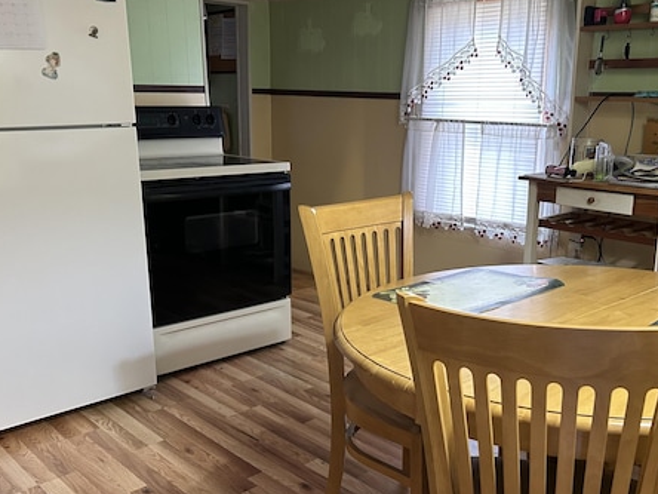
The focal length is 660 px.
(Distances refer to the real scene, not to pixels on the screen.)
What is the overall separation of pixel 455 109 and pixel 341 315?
2.73 meters

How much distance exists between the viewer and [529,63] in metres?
3.66

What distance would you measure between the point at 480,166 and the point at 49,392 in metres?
2.66

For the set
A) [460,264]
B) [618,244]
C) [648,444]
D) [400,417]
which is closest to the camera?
[648,444]

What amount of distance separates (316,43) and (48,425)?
3.33 metres

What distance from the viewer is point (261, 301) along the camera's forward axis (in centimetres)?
340

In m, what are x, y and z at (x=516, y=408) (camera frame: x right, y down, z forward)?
(0.29, 0.25, 0.99)

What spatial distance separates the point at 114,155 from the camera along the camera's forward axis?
268cm

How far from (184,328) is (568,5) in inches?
100

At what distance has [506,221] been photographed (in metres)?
3.92

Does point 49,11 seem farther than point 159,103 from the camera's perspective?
No

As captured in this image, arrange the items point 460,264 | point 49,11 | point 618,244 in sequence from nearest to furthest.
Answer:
point 49,11 < point 618,244 < point 460,264

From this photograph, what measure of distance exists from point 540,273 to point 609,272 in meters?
0.23

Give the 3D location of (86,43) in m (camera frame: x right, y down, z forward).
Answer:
(-0.89, -0.75, 2.56)

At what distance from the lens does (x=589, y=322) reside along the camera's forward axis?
5.12ft

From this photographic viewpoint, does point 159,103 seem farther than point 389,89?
No

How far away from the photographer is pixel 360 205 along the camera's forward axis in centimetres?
210

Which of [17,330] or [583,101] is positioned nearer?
[17,330]

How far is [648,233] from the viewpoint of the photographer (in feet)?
9.74

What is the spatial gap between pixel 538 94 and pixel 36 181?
258 cm

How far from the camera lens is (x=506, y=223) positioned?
3917 millimetres

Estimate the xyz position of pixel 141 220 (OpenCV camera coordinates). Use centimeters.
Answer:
(-77, -11, 280)

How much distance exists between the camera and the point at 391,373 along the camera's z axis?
4.27 feet
